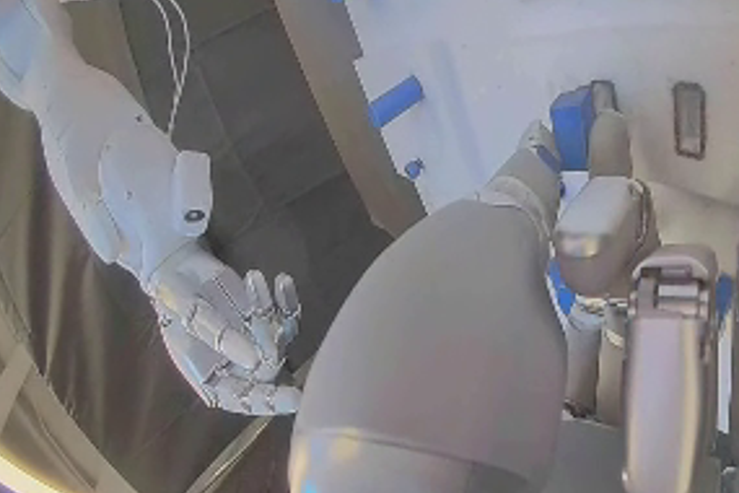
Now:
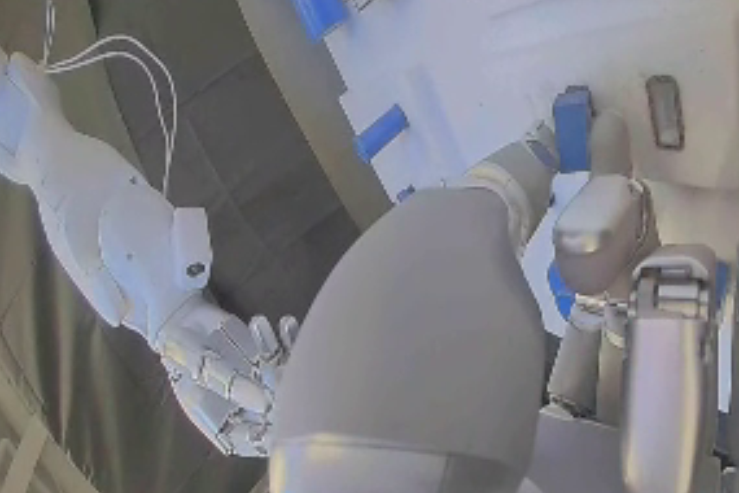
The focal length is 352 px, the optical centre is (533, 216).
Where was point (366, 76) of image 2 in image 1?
[385, 43]
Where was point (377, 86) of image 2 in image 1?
[394, 55]
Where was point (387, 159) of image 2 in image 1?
[398, 130]
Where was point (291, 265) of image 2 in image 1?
[289, 224]
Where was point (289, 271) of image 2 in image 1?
[286, 229]
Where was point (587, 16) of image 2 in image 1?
[619, 13]
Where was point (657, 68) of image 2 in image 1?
[685, 75]
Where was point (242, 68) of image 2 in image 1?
[257, 21]
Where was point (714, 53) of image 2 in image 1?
out of view
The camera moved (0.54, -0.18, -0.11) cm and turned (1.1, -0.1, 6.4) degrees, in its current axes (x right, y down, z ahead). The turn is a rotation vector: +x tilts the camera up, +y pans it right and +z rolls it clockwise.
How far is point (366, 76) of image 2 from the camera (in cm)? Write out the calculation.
Match in image 1: (385, 43)
Lens distortion: too large to triangulate
Depth ≈ 26.0 cm
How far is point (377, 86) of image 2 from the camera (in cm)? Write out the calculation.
Match in image 1: (394, 55)
Lens distortion: too large to triangulate
Depth ≈ 25.1 cm
